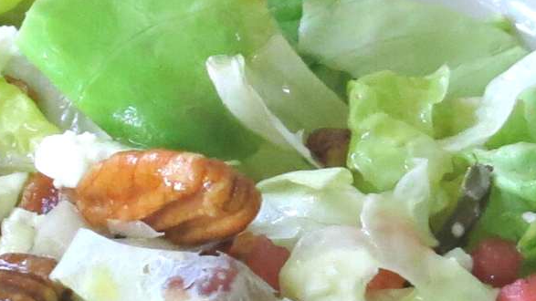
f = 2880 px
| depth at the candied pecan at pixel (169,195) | 14 inches. |
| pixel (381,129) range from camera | 15 inches. |
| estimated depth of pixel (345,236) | 14 inches. |
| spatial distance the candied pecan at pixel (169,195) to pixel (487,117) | 2 inches. |
